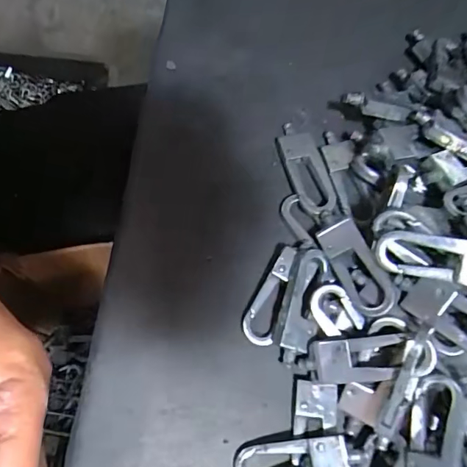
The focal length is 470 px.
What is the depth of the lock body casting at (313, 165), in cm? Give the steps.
Edge pixels: (288, 132), (322, 215)
Actual size ≈ 3.7 cm
Size in pixels = √((322 − 288)² + (215 − 132)²) = 90 px
Distance from the camera = focal length × actual size / size in pixels = 470 × 3.7 / 90 = 19.3 cm
